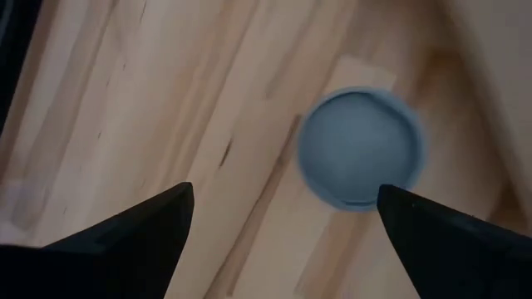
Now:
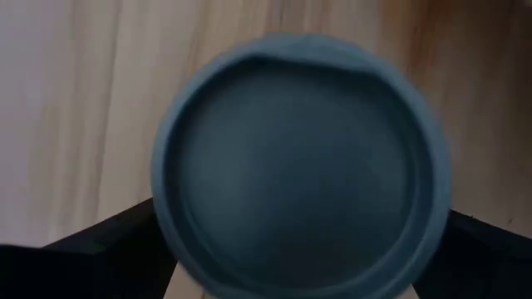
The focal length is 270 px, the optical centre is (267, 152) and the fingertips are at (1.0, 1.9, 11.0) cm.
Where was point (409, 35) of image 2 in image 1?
[420, 77]
